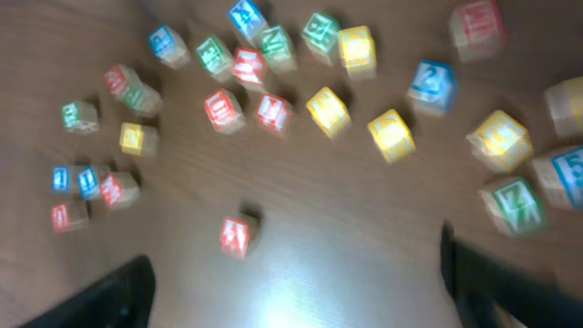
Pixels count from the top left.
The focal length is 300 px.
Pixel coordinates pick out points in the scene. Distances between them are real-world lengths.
[request] Calculate the distance from point column 272, row 223 to point column 134, row 215.
[reply] about 8.0 in
[request] camera to point column 180, row 303 distance pls
[reply] about 15.1 in
[request] How far is it from point column 243, row 128 over to point column 226, row 202?
[reply] about 3.8 in
[request] Please compute the straight-line distance between point column 180, row 303 and point column 229, row 305.
[reply] about 2.8 in
[request] Estimate the camera's range to point column 243, row 128.
[reply] about 14.4 in
[request] What's the depth to point column 226, row 202?
[reply] about 14.5 in
[request] I'd like the distance from the camera to point column 282, row 120.
[reply] about 12.9 in
[request] What's the depth to point column 229, row 305?
[reply] about 14.4 in
